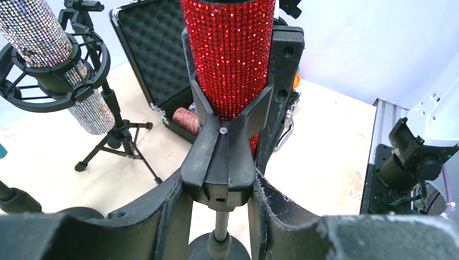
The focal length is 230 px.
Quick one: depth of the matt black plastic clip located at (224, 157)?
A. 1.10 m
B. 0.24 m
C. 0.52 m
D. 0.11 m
D
